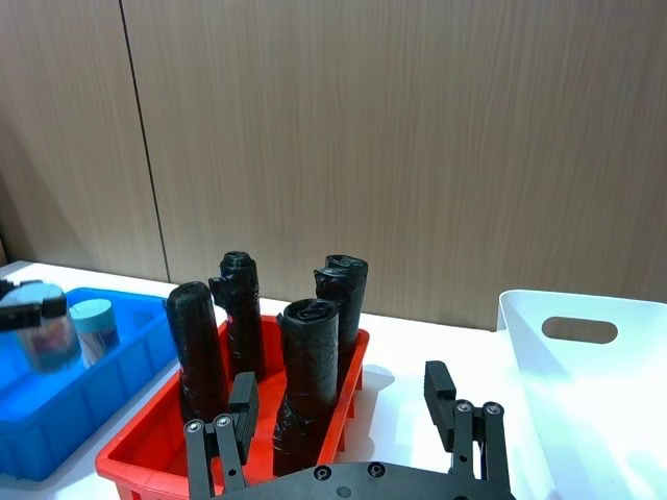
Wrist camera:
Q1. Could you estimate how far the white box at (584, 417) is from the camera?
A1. 44.3cm

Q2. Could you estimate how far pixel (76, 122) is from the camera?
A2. 69.6cm

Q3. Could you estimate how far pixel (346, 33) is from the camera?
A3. 52.3cm

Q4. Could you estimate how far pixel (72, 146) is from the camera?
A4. 71.6cm

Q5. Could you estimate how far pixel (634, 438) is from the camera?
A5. 41.7cm

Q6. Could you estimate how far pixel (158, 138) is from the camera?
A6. 66.1cm

